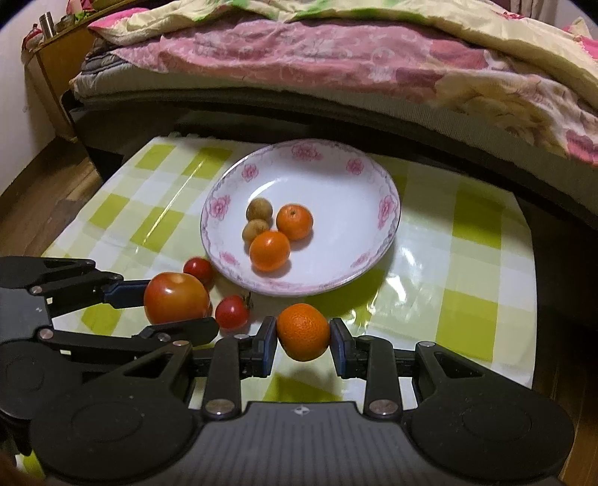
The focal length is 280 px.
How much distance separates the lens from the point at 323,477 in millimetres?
35

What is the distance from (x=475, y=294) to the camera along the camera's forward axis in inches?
8.17

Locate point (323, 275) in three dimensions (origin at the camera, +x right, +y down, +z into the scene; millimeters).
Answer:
(17, 12, 226)

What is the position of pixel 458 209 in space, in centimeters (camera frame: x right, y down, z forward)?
(15.8, -5.1, 24.8)

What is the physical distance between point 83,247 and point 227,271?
0.788 ft

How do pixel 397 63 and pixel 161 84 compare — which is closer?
pixel 397 63

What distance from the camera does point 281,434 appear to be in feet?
0.148

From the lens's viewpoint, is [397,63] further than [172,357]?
Yes

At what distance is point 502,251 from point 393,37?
0.761 feet

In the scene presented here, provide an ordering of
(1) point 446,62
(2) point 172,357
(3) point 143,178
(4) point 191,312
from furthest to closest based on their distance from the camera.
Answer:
(3) point 143,178 → (1) point 446,62 → (4) point 191,312 → (2) point 172,357

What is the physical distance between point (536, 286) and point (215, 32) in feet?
1.584

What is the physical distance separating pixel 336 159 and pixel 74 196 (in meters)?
1.062

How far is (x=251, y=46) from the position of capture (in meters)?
0.245

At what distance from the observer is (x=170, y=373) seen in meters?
0.067

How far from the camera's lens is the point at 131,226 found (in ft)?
0.962

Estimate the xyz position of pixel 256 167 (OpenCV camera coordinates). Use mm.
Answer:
(-49, -99, 286)

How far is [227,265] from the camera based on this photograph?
0.720 ft

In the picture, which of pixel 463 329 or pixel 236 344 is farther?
pixel 463 329

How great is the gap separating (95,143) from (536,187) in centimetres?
98.6

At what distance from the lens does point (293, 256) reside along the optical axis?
24.4 centimetres

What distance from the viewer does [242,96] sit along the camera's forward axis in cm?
31.3

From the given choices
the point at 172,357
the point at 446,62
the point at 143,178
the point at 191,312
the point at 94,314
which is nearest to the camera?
the point at 172,357

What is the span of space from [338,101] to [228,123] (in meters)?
0.164
